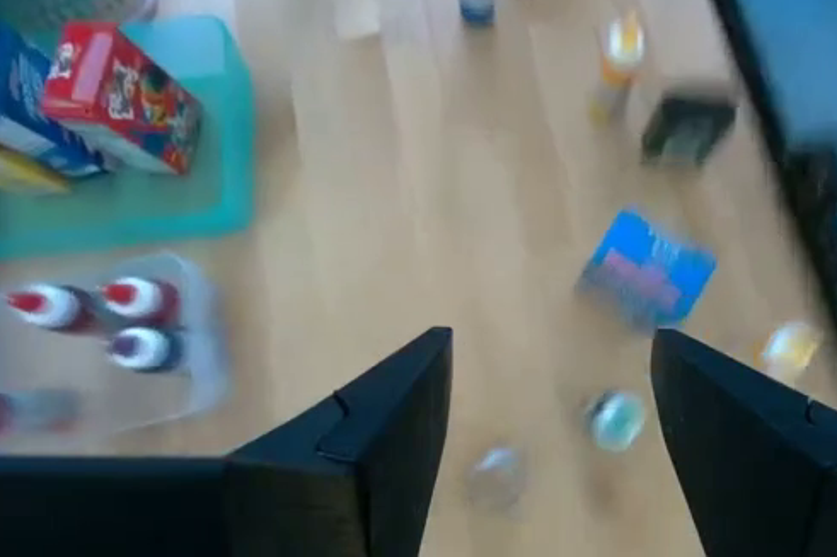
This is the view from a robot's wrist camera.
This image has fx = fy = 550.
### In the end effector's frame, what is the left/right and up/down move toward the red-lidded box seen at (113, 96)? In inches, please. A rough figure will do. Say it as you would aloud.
Left twelve inches, up one inch.

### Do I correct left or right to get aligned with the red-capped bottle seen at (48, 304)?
Left.

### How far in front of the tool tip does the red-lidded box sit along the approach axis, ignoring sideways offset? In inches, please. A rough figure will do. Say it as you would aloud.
Thirteen inches.

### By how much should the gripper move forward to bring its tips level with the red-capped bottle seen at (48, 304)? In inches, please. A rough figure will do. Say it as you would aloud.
Ten inches.

